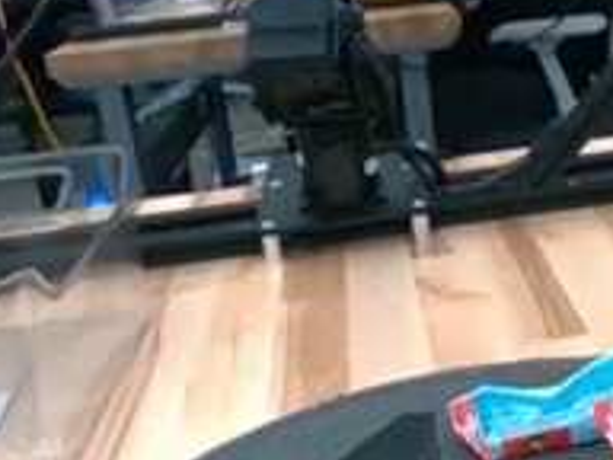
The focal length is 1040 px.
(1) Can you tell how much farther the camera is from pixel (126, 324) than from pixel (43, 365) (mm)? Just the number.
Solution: 131
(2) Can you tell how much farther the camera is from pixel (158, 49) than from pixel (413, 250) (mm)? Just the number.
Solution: 986
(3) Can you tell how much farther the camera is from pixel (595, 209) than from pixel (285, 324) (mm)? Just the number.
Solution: 115
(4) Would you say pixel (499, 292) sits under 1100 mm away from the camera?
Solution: Yes.
